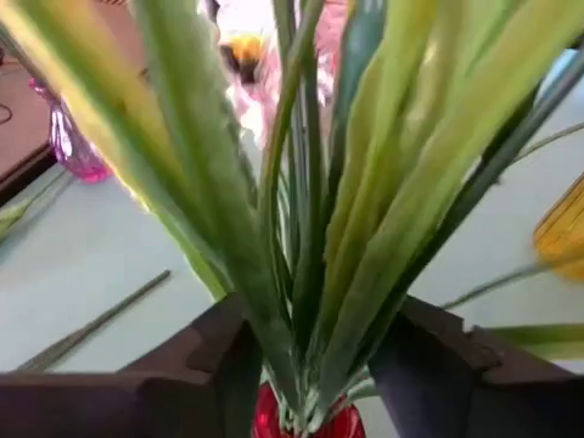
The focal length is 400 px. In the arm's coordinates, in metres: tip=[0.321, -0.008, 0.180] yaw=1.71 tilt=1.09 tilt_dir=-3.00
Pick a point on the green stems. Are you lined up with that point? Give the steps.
Green stems: at (309, 243)
Going straight down, the gripper lands at: (319, 291)
Error right in the picture ≈ -0.005 m
Error up in the picture ≈ -0.007 m (measured parallel to the ground, though from here the point appears above the landing spot)
Picture right, in the arm's axes = (cos(yaw), sin(yaw)) = (cos(1.71), sin(1.71)) = (-0.139, 0.990)
Picture up, in the arm's axes = (-sin(yaw), cos(yaw)) = (-0.990, -0.139)
Move = error right · picture right + error up · picture up = -0.005 · (-0.139, 0.990) + (-0.007) · (-0.990, -0.139) = (0.008, -0.004) m
Target = tip + move = (0.321, -0.008) + (0.008, -0.004) = (0.329, -0.012) m
Length of the move = √(0.008² + (-0.004)²) = 0.009 m
Lined up (within 0.02 m)? 0.009 < 0.02, so yes
